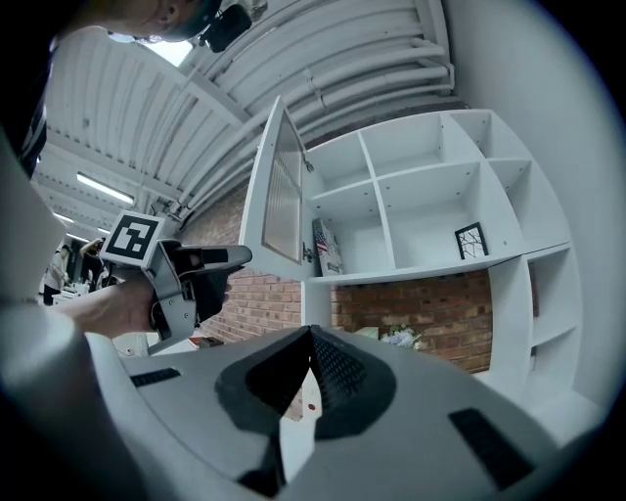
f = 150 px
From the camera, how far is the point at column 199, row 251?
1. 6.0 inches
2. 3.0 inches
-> 1
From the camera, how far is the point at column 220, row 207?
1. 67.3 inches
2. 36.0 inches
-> 1
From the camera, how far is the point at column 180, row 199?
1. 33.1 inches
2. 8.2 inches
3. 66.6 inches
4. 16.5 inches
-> 3
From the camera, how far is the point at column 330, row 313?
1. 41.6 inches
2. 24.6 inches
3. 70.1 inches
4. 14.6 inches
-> 2
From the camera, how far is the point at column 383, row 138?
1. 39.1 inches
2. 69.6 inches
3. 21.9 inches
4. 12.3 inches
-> 3
